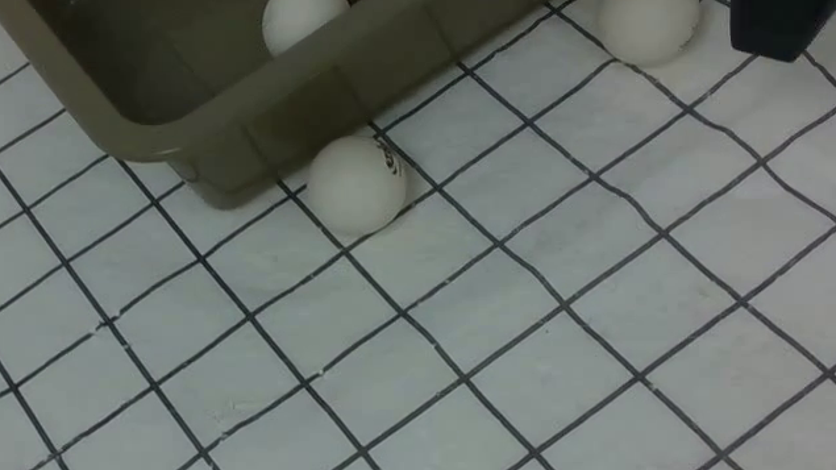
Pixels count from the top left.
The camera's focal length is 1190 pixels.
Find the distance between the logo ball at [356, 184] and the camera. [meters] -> 0.469 m.
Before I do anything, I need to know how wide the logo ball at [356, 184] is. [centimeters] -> 4.1 cm.
